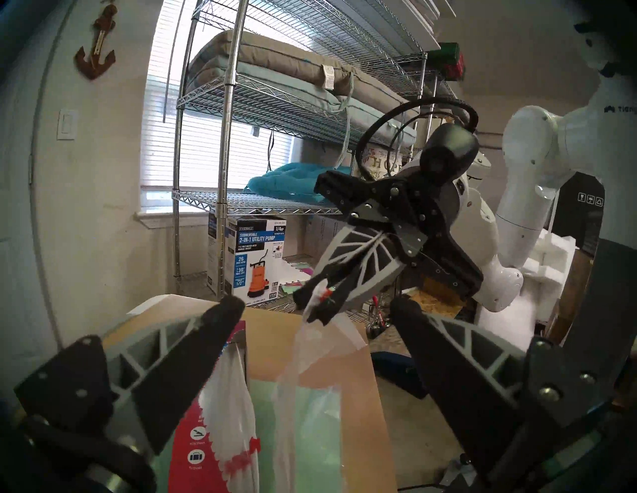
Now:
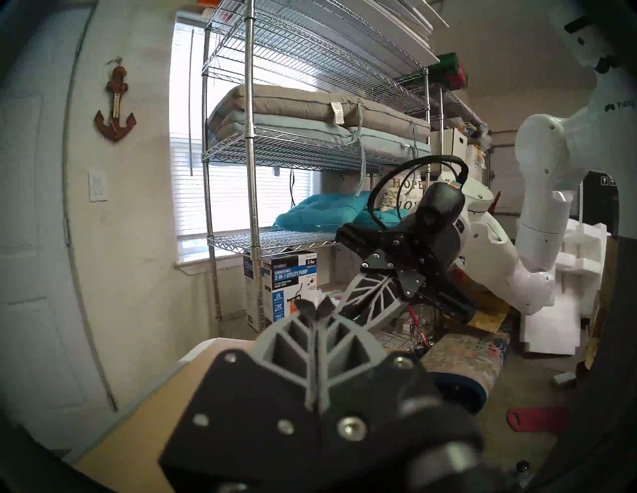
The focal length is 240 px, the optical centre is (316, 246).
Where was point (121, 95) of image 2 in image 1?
[106, 32]
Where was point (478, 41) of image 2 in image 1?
[483, 40]
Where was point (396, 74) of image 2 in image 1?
[395, 52]
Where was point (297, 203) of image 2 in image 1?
[273, 168]
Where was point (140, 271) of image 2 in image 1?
[99, 218]
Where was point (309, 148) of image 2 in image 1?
[293, 109]
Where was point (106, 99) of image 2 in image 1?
[91, 35]
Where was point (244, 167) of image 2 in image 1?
[221, 120]
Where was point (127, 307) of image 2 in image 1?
[82, 255]
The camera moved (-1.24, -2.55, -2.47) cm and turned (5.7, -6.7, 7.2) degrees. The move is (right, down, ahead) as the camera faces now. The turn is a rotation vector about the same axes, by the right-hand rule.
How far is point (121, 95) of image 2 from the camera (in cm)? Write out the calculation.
Match in image 1: (106, 32)
Lens distortion: too large to triangulate
Estimated depth ≈ 77.8 cm
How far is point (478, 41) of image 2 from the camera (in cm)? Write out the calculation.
Match in image 1: (483, 40)
Lens distortion: too large to triangulate
Estimated depth ≈ 236.6 cm
